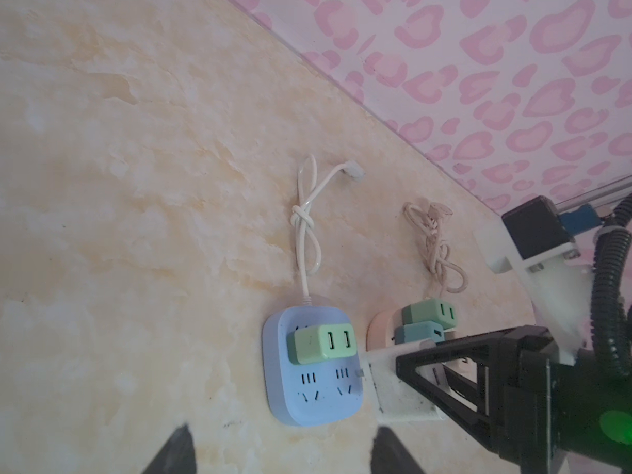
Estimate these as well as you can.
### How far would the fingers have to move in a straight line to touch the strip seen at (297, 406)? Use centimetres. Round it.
about 21 centimetres

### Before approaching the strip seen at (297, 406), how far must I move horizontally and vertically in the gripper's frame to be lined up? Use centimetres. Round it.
right 2 centimetres and down 15 centimetres

